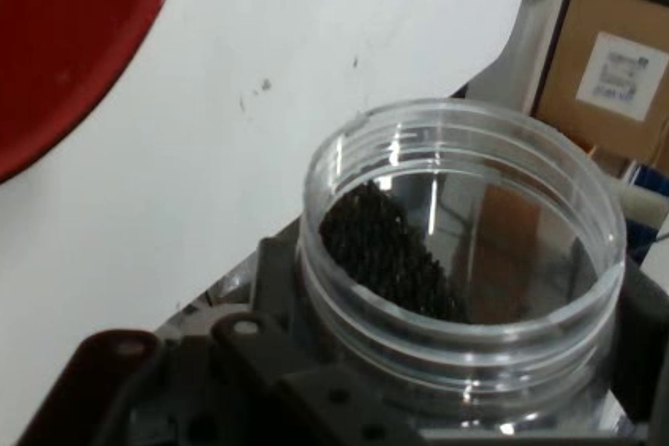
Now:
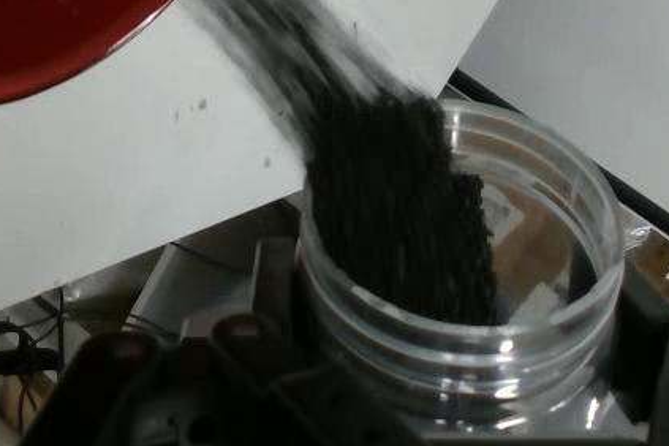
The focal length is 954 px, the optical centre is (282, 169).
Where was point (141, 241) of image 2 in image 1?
[251, 238]
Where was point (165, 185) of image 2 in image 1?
[256, 177]
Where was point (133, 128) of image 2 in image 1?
[199, 134]
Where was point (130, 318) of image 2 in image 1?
hidden
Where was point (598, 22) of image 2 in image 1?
out of view
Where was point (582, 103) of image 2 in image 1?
out of view
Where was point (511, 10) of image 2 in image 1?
out of view
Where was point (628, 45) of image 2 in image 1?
out of view
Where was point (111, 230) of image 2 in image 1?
[215, 238]
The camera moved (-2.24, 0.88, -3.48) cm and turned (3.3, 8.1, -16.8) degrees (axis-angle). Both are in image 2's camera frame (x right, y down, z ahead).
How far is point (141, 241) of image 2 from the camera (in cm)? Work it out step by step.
Match in image 1: (251, 238)
Lens distortion: small
With the camera's turn undone = (251, 238) rotated by (-3.3, -8.1, 16.8) degrees = (88, 262)
Parallax in x = 88 - 141 = -53 px
Pixels from centre = 88 - 282 = -194 px
Depth = (focal length * move right - pixels from centre * move ahead) / parallax = (954 * (-2.24) - (-194) * (-3.48)) / (-53) = (-2136.96 - 675.12) / (-53) = -2812.08 / (-53) = 53.1 cm
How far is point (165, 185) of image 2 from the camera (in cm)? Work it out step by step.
Match in image 1: (256, 177)
Lens distortion: small
With the camera's turn undone = (256, 177) rotated by (-3.3, -8.1, 16.8) degrees = (112, 204)
Parallax in x = 112 - 165 = -53 px
Pixels from centre = 112 - 282 = -170 px
Depth = (focal length * move right - pixels from centre * move ahead) / parallax = (954 * (-2.24) - (-170) * (-3.48)) / (-53) = (-2136.96 - 591.6) / (-53) = -2728.56 / (-53) = 51.5 cm
